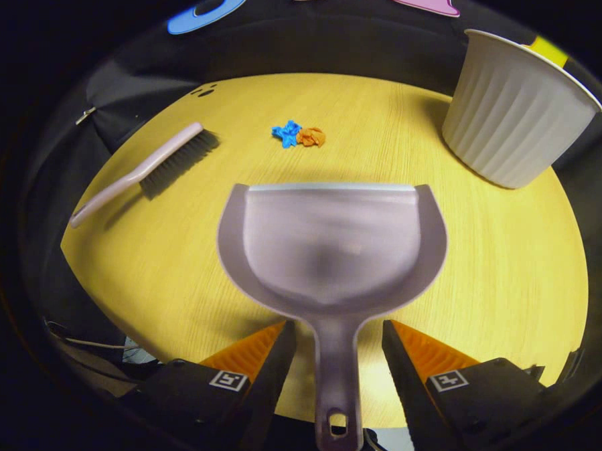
[request] the depth at point (328,346), in millimeters?
[reply] Approximately 116 mm.
[request] the depth at point (305,178), in millimeters?
[reply] Approximately 251 mm.
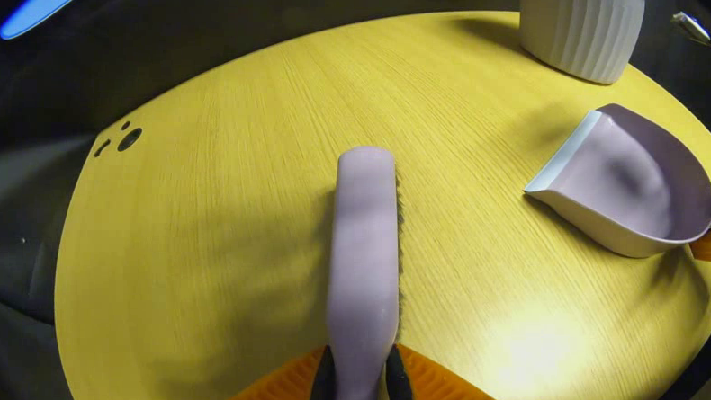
[request] the depth at point (205,48), in millimeters?
[reply] Approximately 368 mm.
[request] the depth at point (544,64), in millimeters?
[reply] Approximately 305 mm.
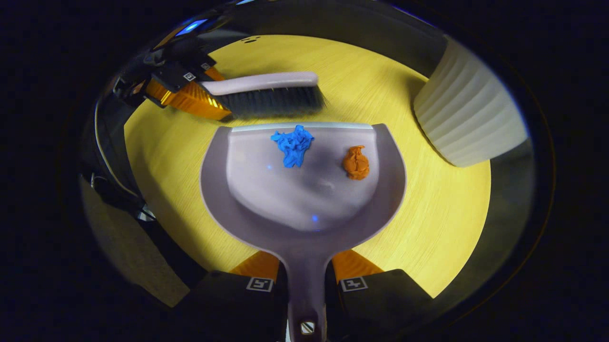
[request] the depth at point (384,234), in millimeters?
[reply] Approximately 156 mm.
[request] the depth at point (297,239), in millimeters?
[reply] Approximately 141 mm.
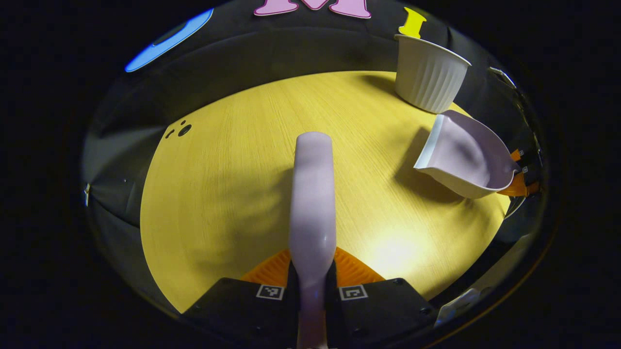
[request] the depth at point (308,246), in millimeters?
[reply] Approximately 102 mm.
[request] the depth at point (192,115), in millimeters?
[reply] Approximately 357 mm.
